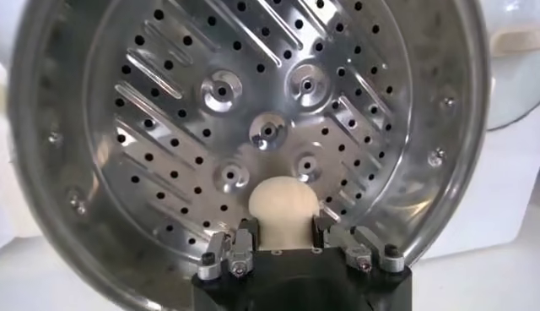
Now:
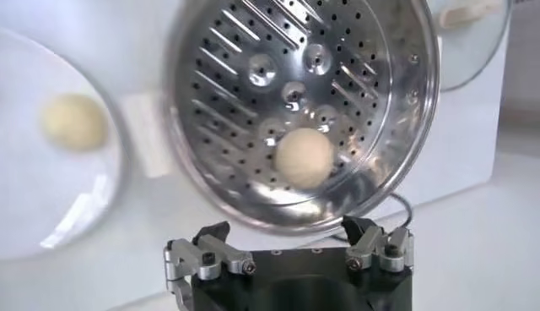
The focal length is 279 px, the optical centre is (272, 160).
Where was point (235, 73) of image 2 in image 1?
[182, 92]
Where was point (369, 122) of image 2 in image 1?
[372, 177]
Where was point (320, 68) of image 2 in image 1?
[310, 96]
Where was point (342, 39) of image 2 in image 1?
[348, 60]
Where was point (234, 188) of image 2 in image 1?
[171, 242]
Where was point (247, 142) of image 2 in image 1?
[194, 186]
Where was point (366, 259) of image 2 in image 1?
on the gripper
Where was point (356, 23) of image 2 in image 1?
[371, 39]
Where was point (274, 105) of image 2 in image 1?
[238, 140]
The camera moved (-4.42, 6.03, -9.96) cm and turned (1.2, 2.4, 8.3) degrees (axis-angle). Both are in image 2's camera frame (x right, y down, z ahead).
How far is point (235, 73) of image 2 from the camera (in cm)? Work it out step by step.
Match in image 1: (182, 92)
Lens distortion: small
With the camera's turn undone = (182, 92) rotated by (-1.2, -2.4, -8.3) degrees = (161, 112)
Shift in x = 161 − 235 = -74 px
Pixels from centre = 161 − 272 = -111 px
Depth = (focal length × move right − pixels from centre × move ahead) / shift = (279 × (-4.42) − (-111) × (-9.96)) / (-74) = (-1233.18 − 1105.56) / (-74) = -2338.74 / (-74) = 31.6 cm
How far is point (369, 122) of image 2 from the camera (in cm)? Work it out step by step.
Match in image 1: (372, 177)
Lens distortion: small
With the camera's turn undone = (372, 177) rotated by (-1.2, -2.4, -8.3) degrees = (361, 169)
Shift in y = 169 − 122 = 47 px
Pixels from centre = 169 − 160 = 9 px
Depth = (focal length × move down − pixels from centre × move ahead) / shift = (279 × 6.03 − 9 × (-9.96)) / 47 = (1682.37 − (-89.64)) / 47 = 1772.01 / 47 = 37.7 cm
